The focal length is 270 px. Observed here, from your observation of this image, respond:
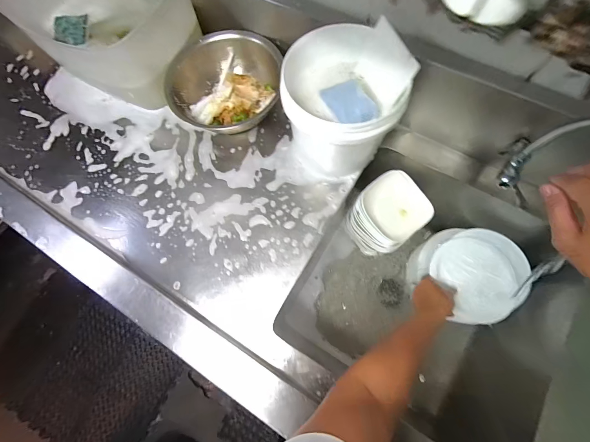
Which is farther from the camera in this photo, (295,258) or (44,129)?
(44,129)

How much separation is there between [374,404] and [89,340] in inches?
60.11

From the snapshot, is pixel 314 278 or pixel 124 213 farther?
pixel 314 278

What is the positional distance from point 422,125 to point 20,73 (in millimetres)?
1065

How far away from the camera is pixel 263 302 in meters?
0.56

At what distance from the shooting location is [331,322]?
0.79 m

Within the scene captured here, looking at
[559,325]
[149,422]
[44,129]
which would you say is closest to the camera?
[559,325]

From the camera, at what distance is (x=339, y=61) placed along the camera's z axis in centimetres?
52.9

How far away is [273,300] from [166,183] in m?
0.37

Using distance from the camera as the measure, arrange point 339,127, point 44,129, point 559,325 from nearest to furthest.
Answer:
point 339,127 → point 559,325 → point 44,129

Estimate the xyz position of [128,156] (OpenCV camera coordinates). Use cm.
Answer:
(-40.2, -15.7, 66.0)

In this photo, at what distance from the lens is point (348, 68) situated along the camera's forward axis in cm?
53.8

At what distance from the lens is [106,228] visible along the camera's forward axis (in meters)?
0.61

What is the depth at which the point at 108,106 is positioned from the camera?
691 mm

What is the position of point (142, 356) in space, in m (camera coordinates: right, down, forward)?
(-0.740, 0.660, 1.330)

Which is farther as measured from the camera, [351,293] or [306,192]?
[351,293]

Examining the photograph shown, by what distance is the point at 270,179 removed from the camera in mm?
625

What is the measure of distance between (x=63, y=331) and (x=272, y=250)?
4.653ft

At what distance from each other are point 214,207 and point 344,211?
0.40m

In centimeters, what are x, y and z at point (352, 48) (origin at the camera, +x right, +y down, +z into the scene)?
(10.7, -32.4, 51.1)

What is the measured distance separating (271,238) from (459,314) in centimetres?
44.7

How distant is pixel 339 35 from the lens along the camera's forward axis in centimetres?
49.4

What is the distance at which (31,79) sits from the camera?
73.5 cm
